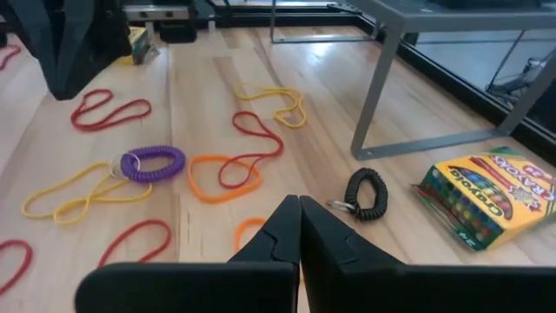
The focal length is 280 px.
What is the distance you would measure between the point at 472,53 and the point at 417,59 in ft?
10.762

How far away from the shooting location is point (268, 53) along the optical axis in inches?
18.24

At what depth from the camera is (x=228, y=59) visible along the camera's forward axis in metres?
0.434

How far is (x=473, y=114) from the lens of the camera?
0.371 m

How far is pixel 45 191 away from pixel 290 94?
27.2 cm

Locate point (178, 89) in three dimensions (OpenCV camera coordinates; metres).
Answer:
(-0.124, -0.089, 0.357)

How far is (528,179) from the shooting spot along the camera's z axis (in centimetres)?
23.8

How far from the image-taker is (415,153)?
0.298 metres

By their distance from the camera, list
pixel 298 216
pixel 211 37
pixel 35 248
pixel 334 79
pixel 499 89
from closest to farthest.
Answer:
1. pixel 298 216
2. pixel 35 248
3. pixel 334 79
4. pixel 211 37
5. pixel 499 89

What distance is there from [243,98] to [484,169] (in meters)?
0.261

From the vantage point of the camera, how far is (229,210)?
225mm

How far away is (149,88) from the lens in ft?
1.160

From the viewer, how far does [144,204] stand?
0.223 metres

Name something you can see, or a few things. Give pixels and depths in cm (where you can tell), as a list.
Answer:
- grey metal stand (376, 88): 23.3 cm
- orange band (221, 178)

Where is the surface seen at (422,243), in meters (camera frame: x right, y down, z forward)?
(0.113, 0.065, 0.216)

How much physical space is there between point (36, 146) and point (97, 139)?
5.2cm

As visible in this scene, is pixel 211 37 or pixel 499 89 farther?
pixel 499 89

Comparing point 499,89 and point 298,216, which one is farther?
point 499,89
